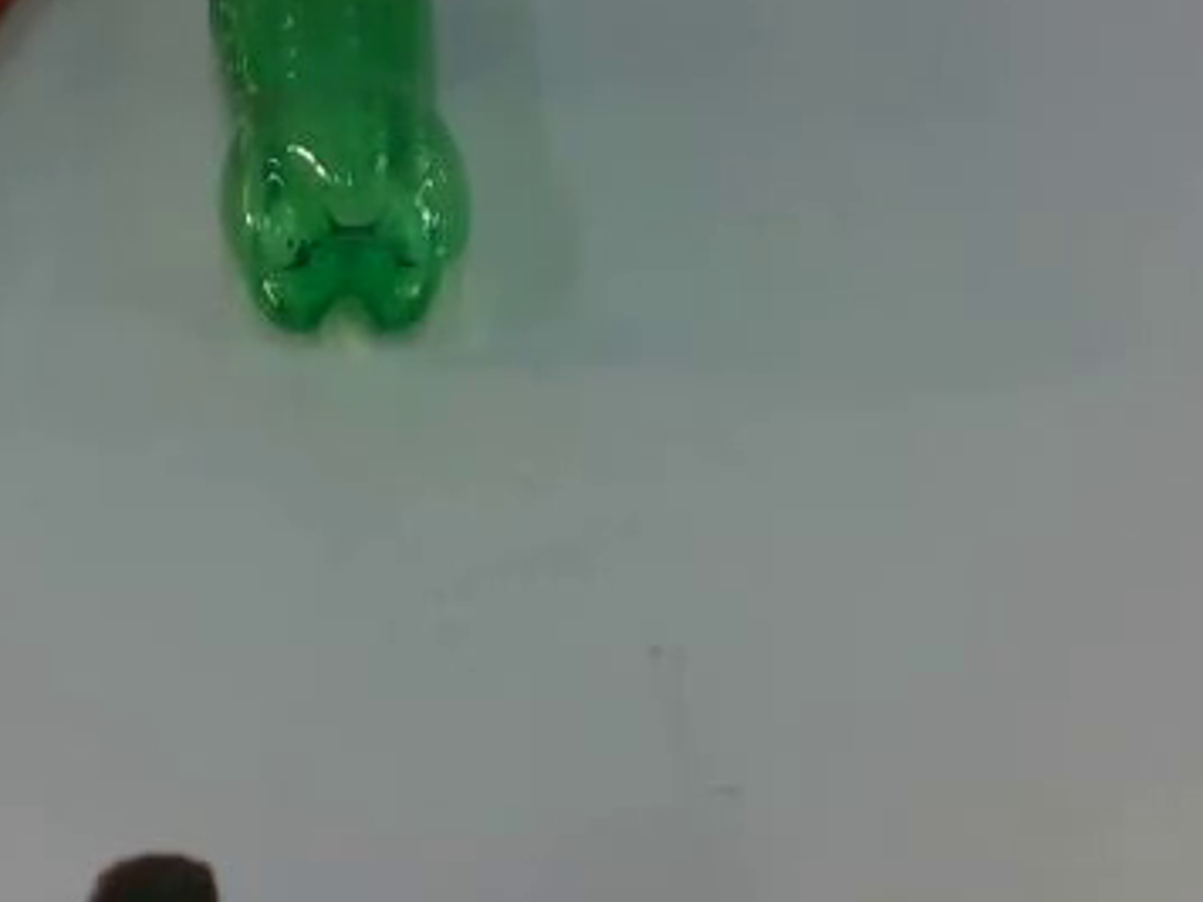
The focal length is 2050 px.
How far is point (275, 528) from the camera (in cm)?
47.5
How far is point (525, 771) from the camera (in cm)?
43.0
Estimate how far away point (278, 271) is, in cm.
48.9
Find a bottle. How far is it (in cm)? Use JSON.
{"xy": [349, 207], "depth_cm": 47.8}
